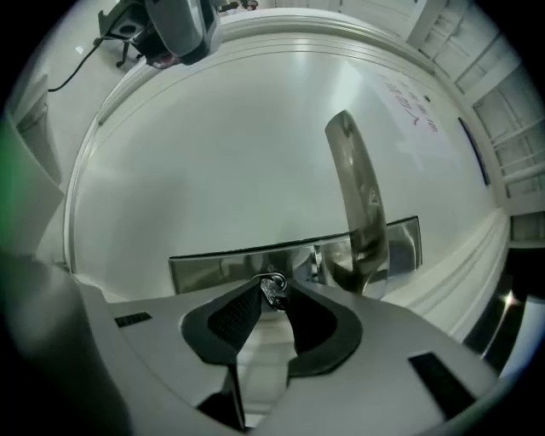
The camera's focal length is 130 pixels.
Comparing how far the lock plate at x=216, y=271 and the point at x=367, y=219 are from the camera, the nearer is the point at x=367, y=219.
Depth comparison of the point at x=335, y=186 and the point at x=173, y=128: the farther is the point at x=173, y=128.
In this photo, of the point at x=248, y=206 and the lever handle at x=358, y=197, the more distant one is the point at x=248, y=206.
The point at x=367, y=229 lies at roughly 6.6 centimeters from the camera.
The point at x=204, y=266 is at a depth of 13.2 centimeters.
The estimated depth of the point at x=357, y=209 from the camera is 7.2 centimeters.
